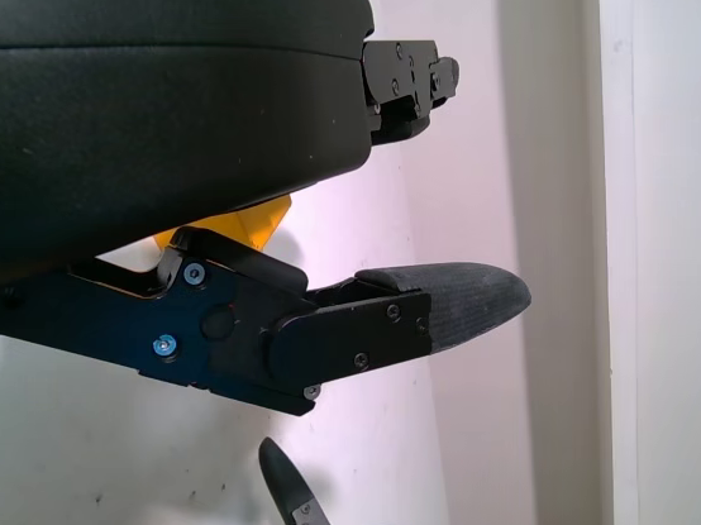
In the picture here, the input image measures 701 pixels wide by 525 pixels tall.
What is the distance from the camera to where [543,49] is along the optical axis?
0.477 meters

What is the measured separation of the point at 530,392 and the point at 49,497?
1.653ft

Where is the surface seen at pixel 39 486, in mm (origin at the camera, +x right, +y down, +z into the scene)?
(-101, 73, 154)

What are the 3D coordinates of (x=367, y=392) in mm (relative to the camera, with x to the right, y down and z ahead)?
(14, 111, 421)

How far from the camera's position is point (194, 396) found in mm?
227

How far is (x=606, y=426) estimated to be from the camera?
50.1 cm

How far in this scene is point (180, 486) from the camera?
0.212 meters

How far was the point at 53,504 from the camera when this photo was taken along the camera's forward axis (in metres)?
0.157

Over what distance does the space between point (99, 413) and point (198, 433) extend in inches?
2.31

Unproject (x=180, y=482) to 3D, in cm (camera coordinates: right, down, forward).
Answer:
(-7.5, 9.7, 21.2)

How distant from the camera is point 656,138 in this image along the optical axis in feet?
1.518

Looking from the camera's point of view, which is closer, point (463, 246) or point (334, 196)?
point (334, 196)

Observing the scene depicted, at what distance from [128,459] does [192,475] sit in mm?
41

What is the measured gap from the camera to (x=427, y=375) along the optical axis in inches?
22.93

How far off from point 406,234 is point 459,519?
1.213 feet

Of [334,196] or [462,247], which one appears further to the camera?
[462,247]

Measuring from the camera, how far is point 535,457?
572 millimetres

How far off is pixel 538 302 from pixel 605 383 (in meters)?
0.100

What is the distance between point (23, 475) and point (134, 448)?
4.6 centimetres

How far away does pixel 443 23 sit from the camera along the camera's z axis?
0.500 m

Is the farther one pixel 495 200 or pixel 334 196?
pixel 495 200
